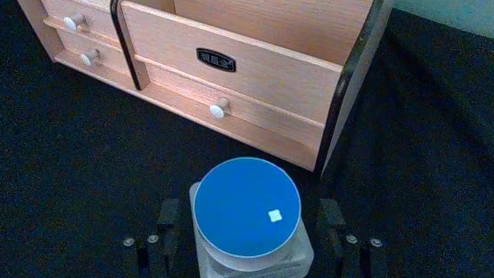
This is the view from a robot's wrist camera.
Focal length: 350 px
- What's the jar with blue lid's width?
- 51 millimetres.
